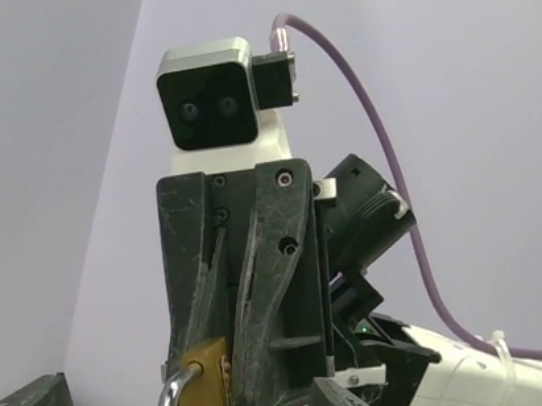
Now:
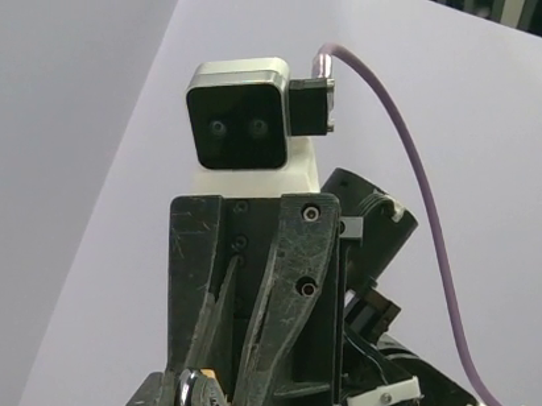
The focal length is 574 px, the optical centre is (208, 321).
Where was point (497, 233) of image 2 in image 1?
[513, 129]
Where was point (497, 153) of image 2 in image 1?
[506, 44]
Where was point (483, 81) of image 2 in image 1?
out of view
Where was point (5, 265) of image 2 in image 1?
[32, 234]
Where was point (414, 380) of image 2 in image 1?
moved
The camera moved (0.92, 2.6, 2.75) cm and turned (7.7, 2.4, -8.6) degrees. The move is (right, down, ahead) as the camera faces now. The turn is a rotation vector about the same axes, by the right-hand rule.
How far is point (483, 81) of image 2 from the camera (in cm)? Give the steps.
Match in image 1: out of view, so can't triangulate
Depth by eye: about 72.6 cm
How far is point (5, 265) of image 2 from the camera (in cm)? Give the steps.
Match in image 1: (32, 234)
Lens distortion: small
With the camera's turn undone = (32, 234) rotated by (-7.7, -2.4, 8.6) degrees = (17, 284)
Shift in y = 284 - 265 = 19 px
Pixels from centre = 284 - 321 = -37 px
Depth = (focal length * move down - pixels from centre * move ahead) / shift = (574 * 2.6 - (-37) * 2.75) / 19 = (1492.4 - (-101.75)) / 19 = 1594.15 / 19 = 83.9 cm
